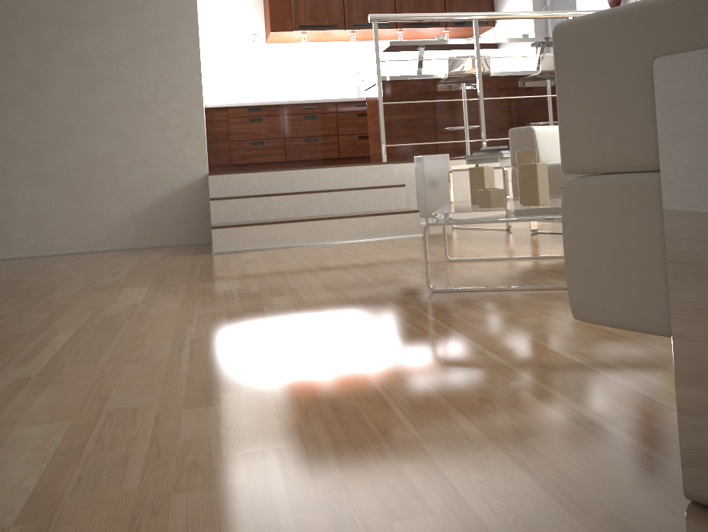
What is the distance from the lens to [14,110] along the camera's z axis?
4.07 metres

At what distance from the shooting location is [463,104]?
5590 mm

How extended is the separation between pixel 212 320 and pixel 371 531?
125cm

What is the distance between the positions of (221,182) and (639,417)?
343cm

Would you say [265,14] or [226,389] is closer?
[226,389]

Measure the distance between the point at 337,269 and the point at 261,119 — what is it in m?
4.88

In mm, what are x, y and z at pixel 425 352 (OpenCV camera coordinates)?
(155, 183, 1482)

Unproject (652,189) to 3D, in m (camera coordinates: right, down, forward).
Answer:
(0.34, -0.09, 0.76)

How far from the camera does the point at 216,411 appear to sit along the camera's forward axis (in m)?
1.20

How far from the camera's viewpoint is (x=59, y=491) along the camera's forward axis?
936mm

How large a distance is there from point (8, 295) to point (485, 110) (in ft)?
14.9

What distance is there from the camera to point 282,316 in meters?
1.94

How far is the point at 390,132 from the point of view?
5.90 m

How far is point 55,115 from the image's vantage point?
162 inches

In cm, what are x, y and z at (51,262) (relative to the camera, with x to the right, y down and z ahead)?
(-172, -2, 382)

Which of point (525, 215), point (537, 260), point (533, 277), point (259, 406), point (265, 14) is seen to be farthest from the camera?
point (265, 14)

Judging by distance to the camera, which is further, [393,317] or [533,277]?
[533,277]

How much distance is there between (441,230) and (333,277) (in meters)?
1.72

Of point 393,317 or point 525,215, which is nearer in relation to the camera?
point 393,317

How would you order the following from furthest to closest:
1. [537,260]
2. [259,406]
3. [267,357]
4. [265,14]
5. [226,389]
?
1. [265,14]
2. [537,260]
3. [267,357]
4. [226,389]
5. [259,406]

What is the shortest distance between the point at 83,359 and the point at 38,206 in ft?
9.69

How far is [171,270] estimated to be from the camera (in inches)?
123

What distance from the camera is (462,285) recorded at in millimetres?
2246
